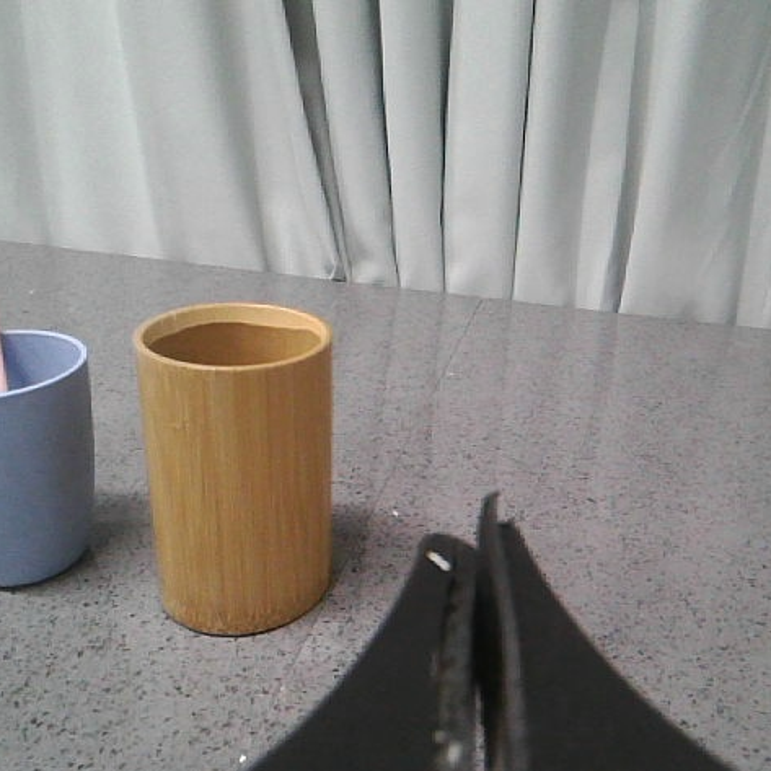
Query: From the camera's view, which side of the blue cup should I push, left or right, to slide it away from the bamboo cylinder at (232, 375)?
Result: Right.
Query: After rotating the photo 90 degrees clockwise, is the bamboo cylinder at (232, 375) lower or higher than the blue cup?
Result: Lower.
